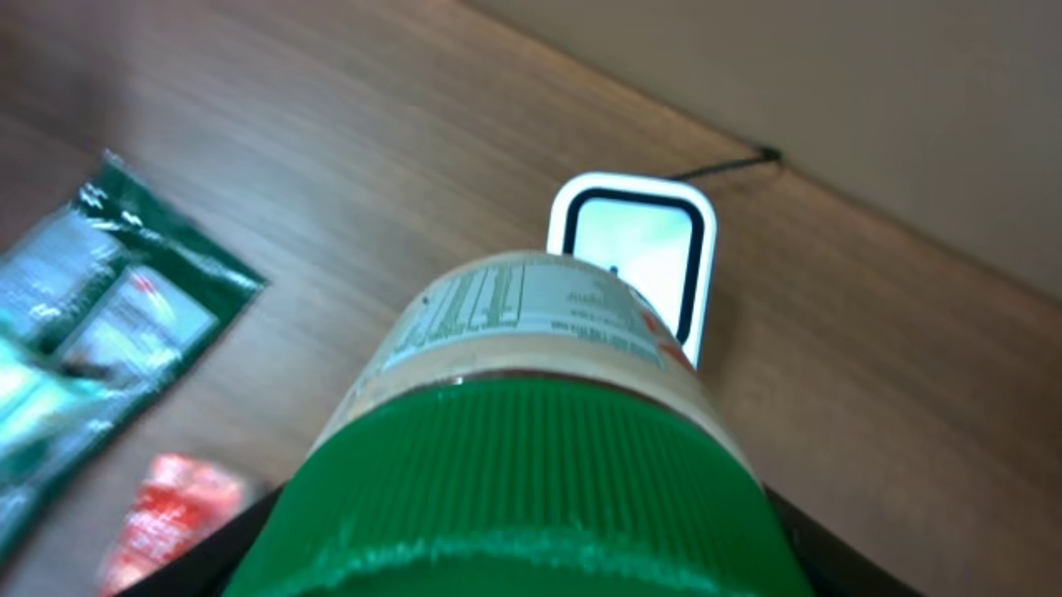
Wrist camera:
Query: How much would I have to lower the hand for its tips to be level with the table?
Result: 24.7 cm
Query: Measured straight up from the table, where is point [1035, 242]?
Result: 3.8 cm
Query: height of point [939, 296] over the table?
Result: 0.0 cm
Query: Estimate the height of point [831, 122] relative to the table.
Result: 5.2 cm
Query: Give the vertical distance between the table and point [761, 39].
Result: 8.4 cm
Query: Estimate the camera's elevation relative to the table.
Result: 34.7 cm
